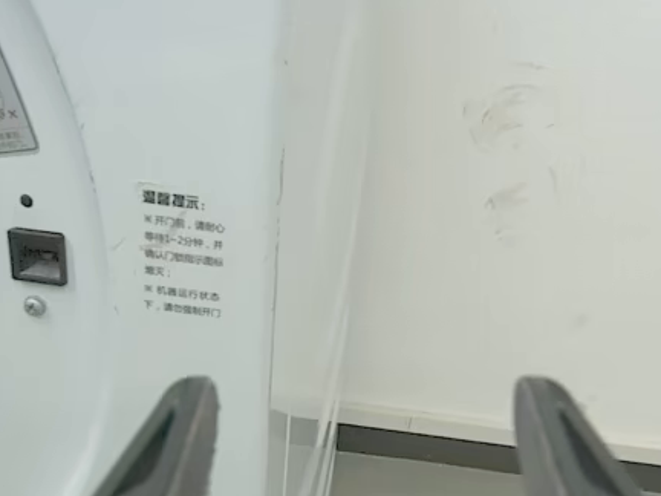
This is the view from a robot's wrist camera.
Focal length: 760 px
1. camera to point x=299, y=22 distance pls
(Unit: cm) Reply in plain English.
The distance between the lens and point x=299, y=22 is 26.8cm.
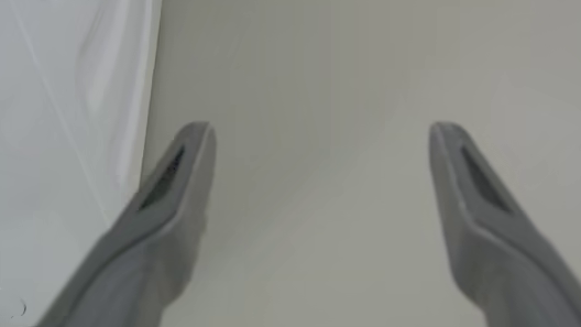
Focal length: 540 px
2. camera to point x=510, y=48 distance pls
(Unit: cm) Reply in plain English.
The distance between the lens and point x=510, y=48 is 71.0cm.
